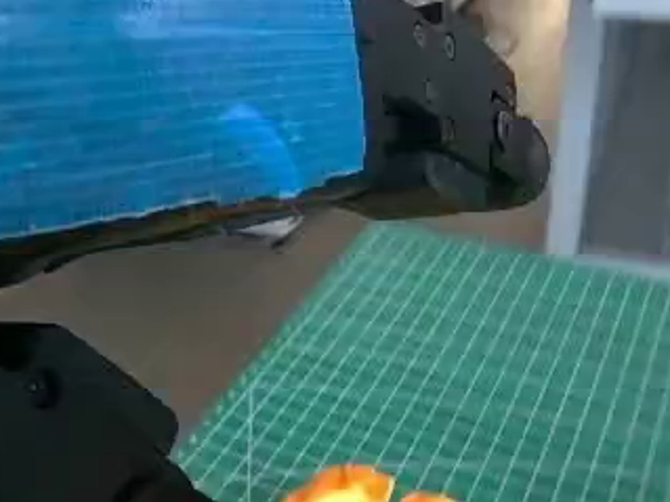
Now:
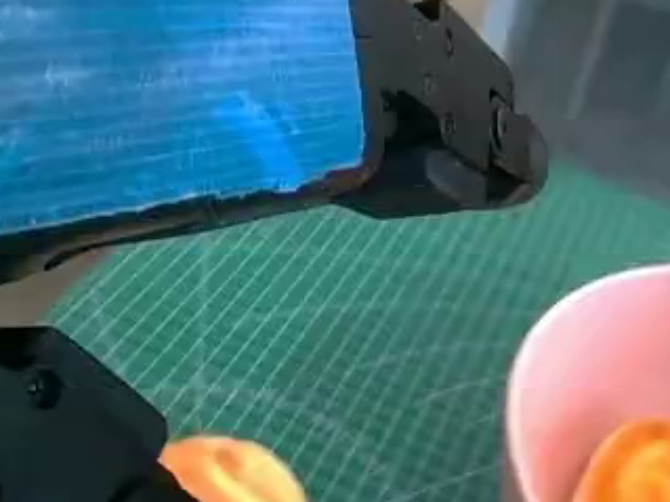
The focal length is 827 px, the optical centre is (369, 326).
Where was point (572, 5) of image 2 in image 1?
[653, 87]
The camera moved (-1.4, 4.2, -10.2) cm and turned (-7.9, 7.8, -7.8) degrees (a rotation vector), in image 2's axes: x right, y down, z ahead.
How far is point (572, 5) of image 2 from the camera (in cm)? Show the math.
Match in image 1: (653, 87)
Lens distortion: small
With the camera's turn undone = (653, 87) rotated by (7.9, -7.8, 7.8) degrees = (580, 5)
Shift in x = 580 - 572 = 8 px, too small to triangulate
Estimated depth ≈ 122.7 cm
